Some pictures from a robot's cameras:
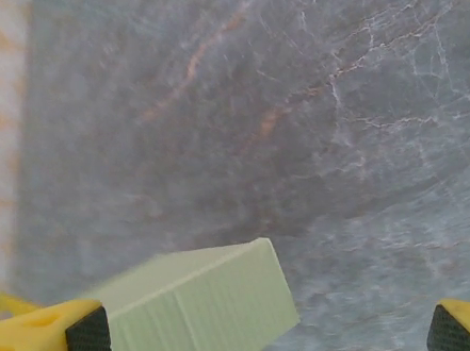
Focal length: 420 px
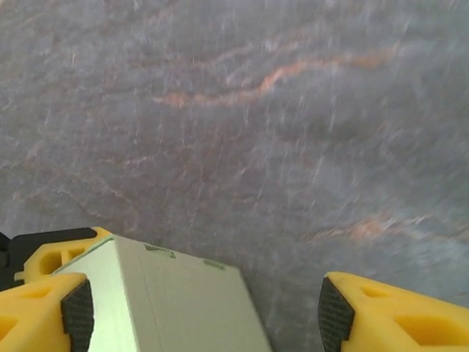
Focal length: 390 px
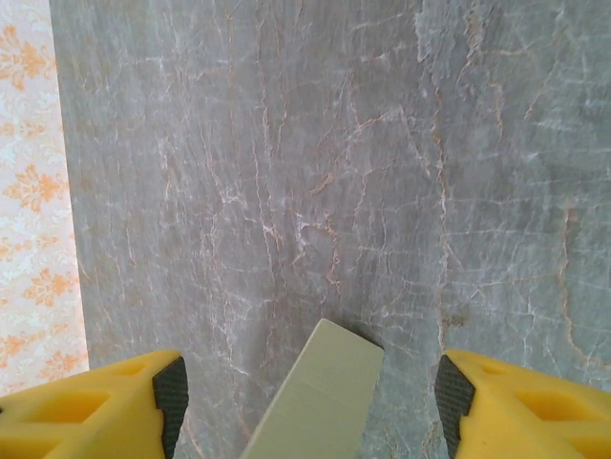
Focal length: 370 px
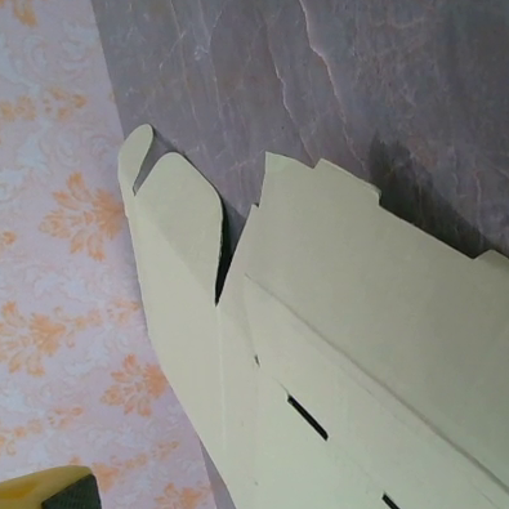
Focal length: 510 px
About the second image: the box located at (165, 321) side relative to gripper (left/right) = left
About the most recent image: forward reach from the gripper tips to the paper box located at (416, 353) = 3.2 cm
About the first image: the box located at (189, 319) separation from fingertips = 7.8 cm
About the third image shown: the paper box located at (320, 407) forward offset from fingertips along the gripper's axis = 4.6 cm
